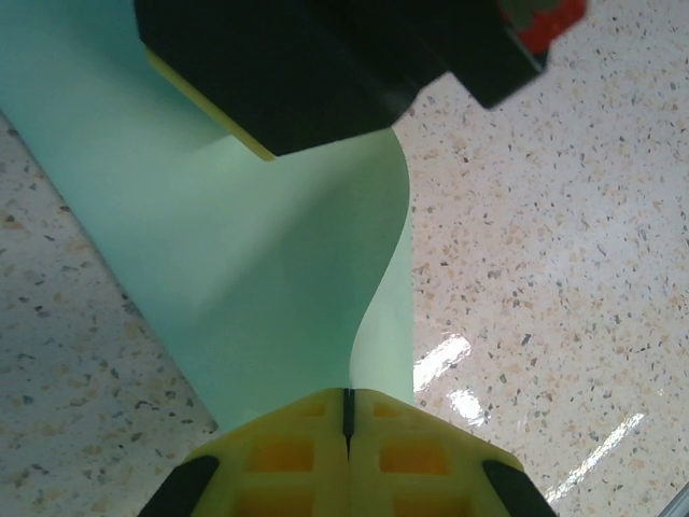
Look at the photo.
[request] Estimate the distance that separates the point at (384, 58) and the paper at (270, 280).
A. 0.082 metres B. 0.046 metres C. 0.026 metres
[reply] A. 0.082 metres
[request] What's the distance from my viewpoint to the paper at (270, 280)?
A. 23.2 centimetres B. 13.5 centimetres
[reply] B. 13.5 centimetres
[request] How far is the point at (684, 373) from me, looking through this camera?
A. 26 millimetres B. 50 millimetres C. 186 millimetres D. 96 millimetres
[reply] C. 186 millimetres
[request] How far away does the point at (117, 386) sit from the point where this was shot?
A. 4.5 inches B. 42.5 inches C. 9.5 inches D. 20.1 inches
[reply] A. 4.5 inches
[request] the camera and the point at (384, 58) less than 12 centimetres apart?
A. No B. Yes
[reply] B. Yes
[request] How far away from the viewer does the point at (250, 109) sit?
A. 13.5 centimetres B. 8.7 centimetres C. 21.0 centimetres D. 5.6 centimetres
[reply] B. 8.7 centimetres
